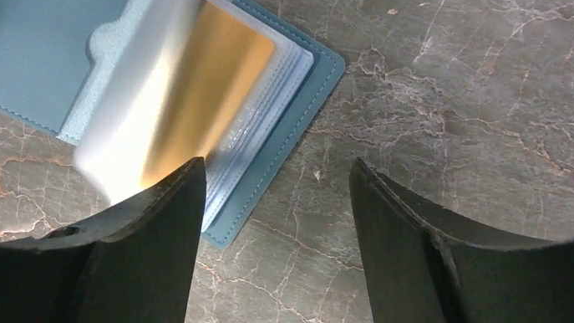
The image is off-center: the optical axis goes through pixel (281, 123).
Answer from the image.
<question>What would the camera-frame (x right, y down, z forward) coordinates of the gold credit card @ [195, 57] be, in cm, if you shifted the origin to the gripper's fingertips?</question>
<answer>(-3.5, -4.5, 0.6)</answer>
